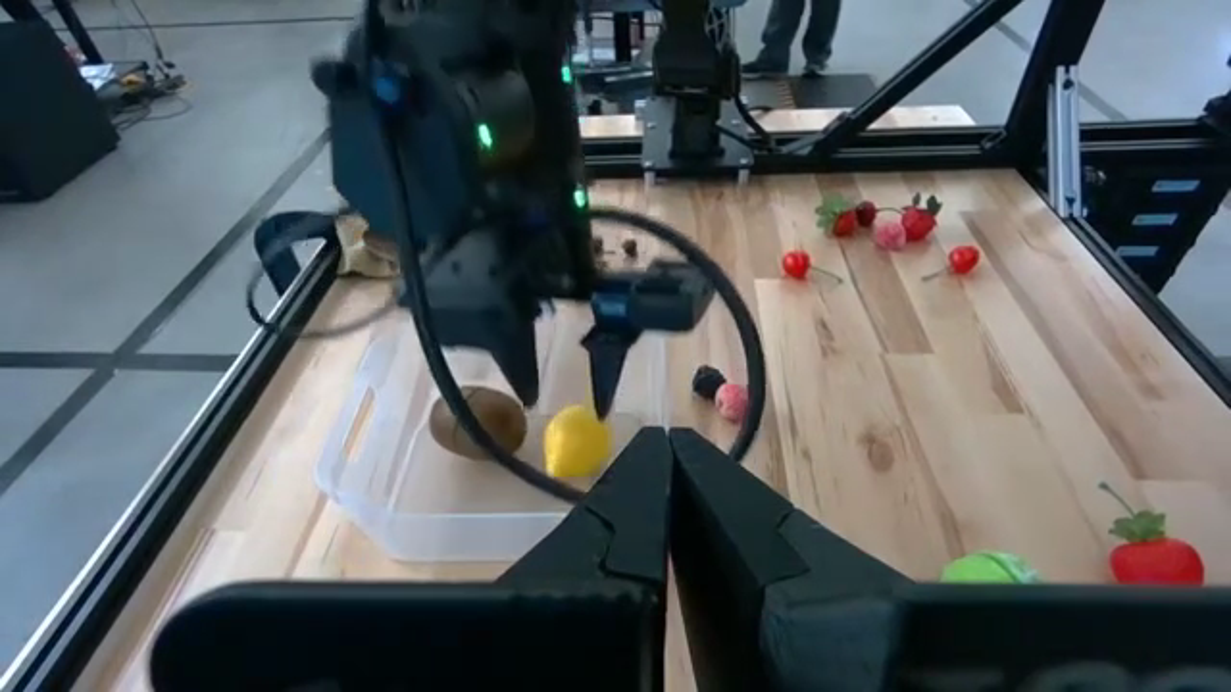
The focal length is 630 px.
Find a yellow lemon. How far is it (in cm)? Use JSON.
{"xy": [574, 435], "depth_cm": 41.3}
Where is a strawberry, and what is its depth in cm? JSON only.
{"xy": [1156, 558], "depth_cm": 32.9}
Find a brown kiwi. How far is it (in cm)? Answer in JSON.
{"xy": [497, 410], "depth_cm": 42.1}
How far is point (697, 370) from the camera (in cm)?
47.0
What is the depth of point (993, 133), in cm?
73.2
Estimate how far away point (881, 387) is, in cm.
46.7
